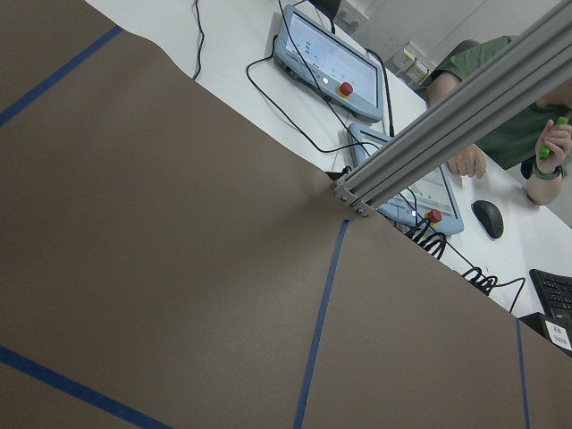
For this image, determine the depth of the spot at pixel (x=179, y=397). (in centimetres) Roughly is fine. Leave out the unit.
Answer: 37
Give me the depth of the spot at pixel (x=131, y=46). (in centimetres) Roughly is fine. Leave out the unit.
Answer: 53
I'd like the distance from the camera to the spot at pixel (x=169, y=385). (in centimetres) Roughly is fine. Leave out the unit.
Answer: 37
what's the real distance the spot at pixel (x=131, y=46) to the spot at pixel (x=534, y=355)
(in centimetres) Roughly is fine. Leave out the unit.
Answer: 81
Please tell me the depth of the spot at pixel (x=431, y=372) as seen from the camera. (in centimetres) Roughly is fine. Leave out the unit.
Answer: 56
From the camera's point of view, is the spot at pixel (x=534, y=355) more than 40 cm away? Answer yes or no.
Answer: Yes
